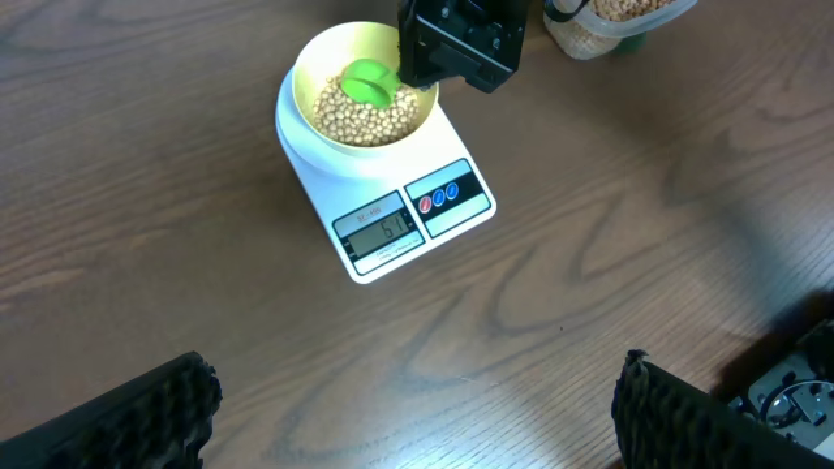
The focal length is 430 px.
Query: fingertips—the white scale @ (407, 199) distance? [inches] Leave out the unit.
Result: 12
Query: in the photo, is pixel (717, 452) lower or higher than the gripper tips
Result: lower
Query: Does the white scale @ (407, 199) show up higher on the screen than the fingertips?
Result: yes
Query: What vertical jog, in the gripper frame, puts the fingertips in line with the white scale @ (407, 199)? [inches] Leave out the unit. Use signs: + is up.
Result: -3
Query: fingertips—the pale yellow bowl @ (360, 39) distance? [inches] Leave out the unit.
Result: 13
